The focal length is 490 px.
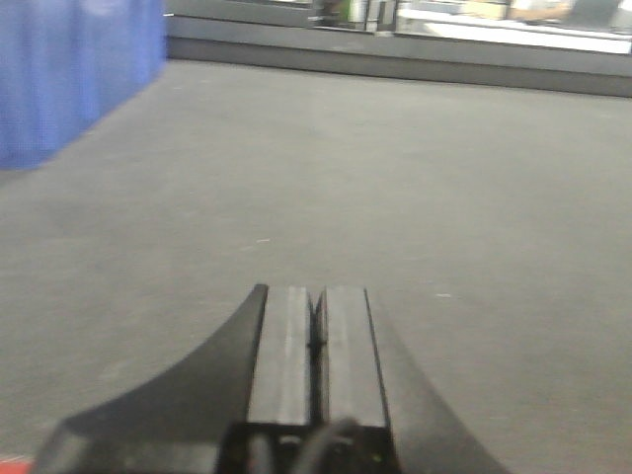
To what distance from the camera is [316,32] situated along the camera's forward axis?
1092 millimetres

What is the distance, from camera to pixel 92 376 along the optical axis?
0.24 meters

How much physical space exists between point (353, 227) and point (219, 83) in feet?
1.77

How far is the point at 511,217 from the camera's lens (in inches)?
17.82

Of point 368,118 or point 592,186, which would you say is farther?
point 368,118

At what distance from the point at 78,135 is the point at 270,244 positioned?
28.9 cm

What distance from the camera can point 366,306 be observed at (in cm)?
10.6

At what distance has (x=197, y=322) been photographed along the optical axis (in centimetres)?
28.4

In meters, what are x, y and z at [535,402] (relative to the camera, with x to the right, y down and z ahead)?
(0.119, 0.096, 0.252)

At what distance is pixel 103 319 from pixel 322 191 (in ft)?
0.81

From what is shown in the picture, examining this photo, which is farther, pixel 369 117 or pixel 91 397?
pixel 369 117

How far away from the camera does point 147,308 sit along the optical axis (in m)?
0.29

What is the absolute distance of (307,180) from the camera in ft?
1.62

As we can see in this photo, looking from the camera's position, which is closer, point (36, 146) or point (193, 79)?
point (36, 146)

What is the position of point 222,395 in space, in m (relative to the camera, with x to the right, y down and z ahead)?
(-0.012, 0.027, 0.074)

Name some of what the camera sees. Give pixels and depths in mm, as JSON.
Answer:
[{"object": "blue bin", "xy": [69, 78], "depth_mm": 488}]

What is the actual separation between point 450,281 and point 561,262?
0.10m

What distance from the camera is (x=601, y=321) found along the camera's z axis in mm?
320
